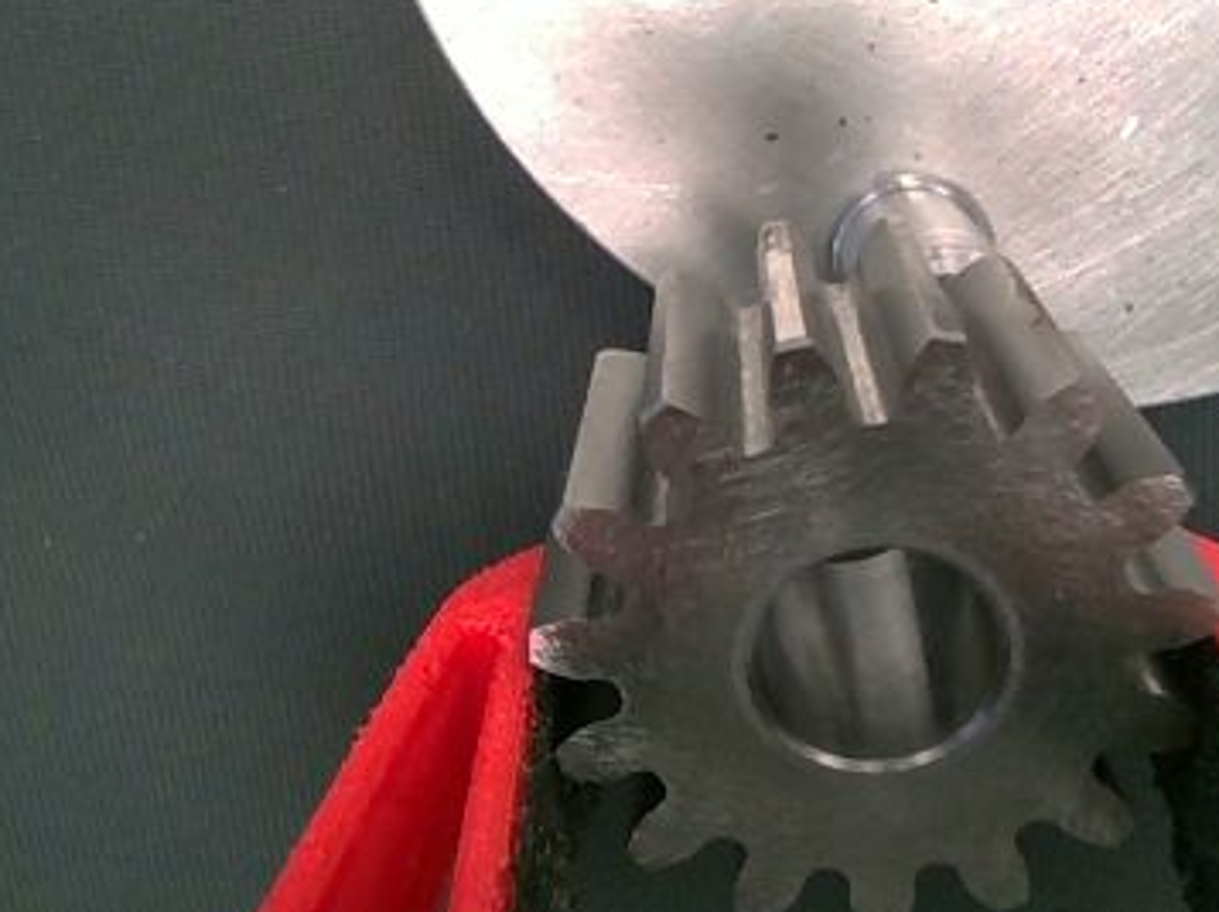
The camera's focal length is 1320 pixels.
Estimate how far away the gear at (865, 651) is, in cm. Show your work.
Physical span ≈ 4.2 cm
Opposite edges: (808, 877), (966, 258)
Span in the image = √((966 − 808)² + (877 − 258)²) = 639 px
Distance = focal length × physical span / span in the image = 1320 × 4.2 / 639 = 8.7 cm
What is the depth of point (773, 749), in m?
0.080
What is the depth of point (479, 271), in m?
0.138
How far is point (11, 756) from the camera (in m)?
0.153
